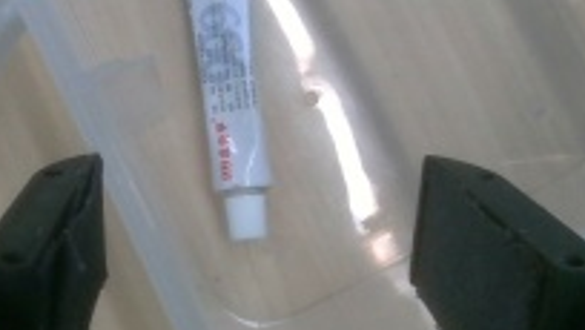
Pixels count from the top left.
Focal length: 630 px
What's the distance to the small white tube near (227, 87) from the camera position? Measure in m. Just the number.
0.229
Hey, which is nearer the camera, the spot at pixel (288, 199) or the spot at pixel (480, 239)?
spot at pixel (480, 239)
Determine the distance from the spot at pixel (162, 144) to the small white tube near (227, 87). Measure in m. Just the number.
0.037
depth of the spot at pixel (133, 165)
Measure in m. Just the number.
0.240
